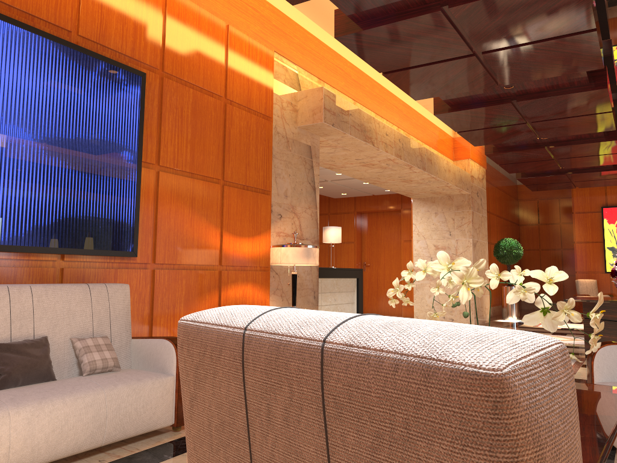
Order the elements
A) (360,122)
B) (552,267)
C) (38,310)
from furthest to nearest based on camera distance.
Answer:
(360,122) > (38,310) > (552,267)

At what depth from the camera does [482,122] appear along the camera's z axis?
26.0ft

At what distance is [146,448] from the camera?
310cm

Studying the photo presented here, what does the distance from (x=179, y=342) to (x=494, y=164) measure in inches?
595

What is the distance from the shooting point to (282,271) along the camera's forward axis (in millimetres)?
5845

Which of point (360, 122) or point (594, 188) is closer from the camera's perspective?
point (360, 122)

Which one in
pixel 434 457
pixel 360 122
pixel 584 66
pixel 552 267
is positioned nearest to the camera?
pixel 434 457

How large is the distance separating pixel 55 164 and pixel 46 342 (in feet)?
3.81

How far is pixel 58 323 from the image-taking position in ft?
10.5

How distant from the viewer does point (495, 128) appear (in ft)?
27.0

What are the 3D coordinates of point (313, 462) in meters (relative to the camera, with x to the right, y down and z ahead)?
(0.00, 0.26, 0.54)

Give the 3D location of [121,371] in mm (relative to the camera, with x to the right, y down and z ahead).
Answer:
(-1165, 1005, 3325)

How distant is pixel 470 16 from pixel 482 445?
4.88 m

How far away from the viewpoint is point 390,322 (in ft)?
1.70

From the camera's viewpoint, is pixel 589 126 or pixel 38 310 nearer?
pixel 38 310

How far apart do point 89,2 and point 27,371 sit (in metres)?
2.59

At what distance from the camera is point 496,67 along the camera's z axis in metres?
5.85

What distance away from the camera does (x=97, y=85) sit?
384cm

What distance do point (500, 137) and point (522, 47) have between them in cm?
364

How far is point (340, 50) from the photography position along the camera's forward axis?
24.0 ft

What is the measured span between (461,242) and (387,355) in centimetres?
1126

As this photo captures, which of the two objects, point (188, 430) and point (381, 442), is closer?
point (381, 442)

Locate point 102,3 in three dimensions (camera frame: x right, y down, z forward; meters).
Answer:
(-1.54, -1.54, 3.98)
